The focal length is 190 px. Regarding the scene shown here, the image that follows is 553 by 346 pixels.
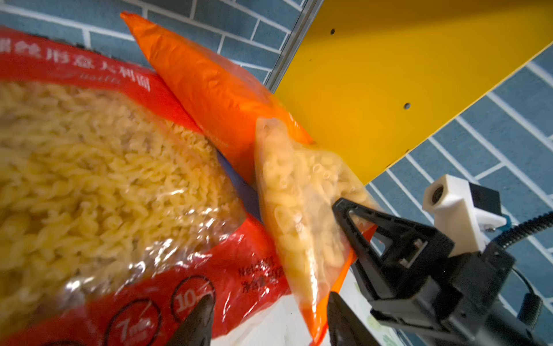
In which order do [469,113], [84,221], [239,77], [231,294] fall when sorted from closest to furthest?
[84,221] < [231,294] < [239,77] < [469,113]

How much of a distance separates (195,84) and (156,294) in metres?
0.137

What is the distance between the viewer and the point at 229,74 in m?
0.160

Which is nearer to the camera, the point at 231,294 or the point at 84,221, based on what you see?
the point at 84,221

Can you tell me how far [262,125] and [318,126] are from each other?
155 millimetres

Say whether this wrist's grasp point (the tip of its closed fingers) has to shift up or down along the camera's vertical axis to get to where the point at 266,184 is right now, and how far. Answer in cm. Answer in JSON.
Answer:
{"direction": "up", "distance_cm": 5.4}

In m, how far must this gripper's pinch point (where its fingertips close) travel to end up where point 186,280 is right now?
0.045

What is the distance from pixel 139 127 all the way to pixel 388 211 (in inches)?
17.46

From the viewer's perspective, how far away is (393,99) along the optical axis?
0.209 metres

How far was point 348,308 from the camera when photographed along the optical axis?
7.9 cm

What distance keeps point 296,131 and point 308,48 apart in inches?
5.57

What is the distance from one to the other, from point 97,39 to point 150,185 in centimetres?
27.0

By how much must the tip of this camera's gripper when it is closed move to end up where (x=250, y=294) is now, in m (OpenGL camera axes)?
(-0.011, -0.009, -0.024)

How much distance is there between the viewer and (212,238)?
0.385 feet

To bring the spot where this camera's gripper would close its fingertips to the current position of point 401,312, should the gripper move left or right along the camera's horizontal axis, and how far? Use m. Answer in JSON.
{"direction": "right", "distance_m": 0.087}

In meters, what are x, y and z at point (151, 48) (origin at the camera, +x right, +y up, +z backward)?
(-0.097, 0.108, -0.160)

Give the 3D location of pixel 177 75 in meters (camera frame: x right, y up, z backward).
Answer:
(-0.073, 0.084, -0.155)

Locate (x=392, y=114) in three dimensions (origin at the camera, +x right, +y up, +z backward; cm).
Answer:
(13.5, 7.6, -21.1)

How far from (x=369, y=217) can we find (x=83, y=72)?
228mm

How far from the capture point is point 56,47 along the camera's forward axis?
0.117 meters

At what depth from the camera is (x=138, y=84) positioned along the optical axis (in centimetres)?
14.2

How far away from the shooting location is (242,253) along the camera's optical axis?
4.79 inches

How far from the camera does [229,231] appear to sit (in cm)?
12.3

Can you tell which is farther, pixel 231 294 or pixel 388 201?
pixel 388 201

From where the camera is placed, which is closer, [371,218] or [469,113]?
[371,218]

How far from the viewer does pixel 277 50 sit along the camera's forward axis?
0.437m

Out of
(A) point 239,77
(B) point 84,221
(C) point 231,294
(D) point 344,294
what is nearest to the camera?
(B) point 84,221
